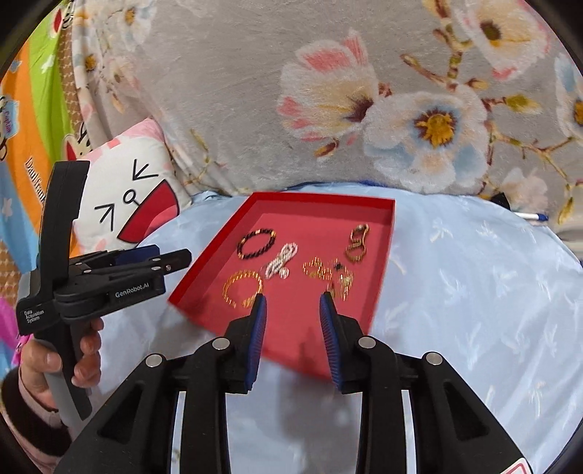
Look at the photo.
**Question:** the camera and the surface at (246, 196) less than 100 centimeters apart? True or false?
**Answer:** true

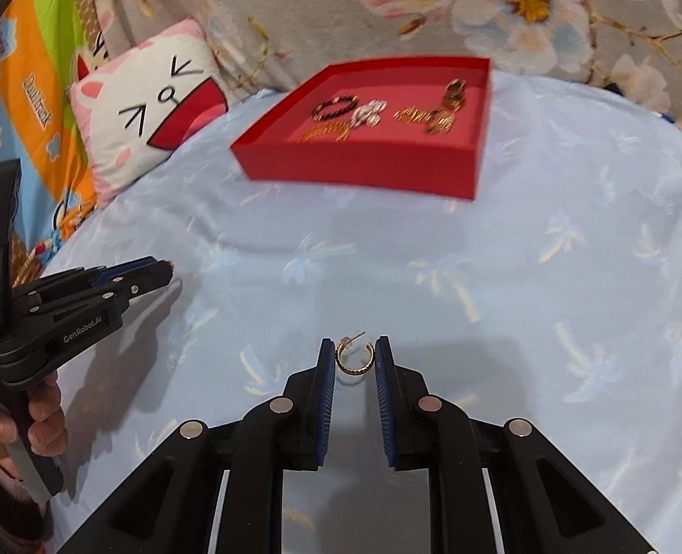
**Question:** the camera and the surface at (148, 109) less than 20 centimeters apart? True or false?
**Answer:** false

